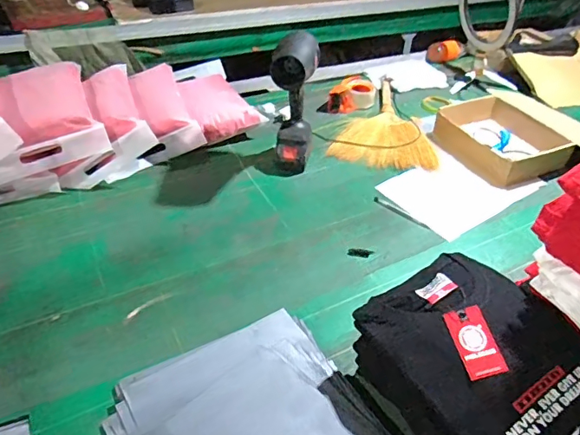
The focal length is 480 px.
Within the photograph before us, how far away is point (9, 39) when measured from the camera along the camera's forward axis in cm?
151.6

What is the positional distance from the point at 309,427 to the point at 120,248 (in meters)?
0.485

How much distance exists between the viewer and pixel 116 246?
90.3 cm

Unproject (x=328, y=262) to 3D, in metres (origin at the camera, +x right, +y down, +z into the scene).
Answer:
(0.071, 0.082, 0.882)

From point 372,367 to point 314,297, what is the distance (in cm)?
20.0

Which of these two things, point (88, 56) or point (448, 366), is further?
point (88, 56)

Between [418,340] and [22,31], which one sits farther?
[22,31]

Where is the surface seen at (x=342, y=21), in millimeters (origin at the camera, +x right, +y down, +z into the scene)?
(238, -877, 2143)

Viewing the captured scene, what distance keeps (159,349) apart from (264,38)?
1.506 meters

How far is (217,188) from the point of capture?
1.038 meters

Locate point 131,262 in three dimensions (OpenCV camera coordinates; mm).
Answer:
(-281, 81, 876)

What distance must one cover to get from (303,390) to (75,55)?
139.1 cm

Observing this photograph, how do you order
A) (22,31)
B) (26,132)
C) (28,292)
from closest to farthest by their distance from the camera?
(28,292)
(26,132)
(22,31)

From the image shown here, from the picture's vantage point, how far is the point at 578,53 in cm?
145.2

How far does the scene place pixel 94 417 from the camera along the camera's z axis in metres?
0.656

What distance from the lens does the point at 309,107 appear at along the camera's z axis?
4.298 feet

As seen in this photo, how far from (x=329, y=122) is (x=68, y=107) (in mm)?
610

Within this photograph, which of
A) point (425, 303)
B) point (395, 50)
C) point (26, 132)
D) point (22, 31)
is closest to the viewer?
point (425, 303)

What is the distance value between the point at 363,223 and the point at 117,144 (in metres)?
0.520

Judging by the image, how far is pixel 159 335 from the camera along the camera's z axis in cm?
76.6

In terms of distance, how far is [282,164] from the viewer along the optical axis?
3.570 ft

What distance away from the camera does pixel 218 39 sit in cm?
185.4
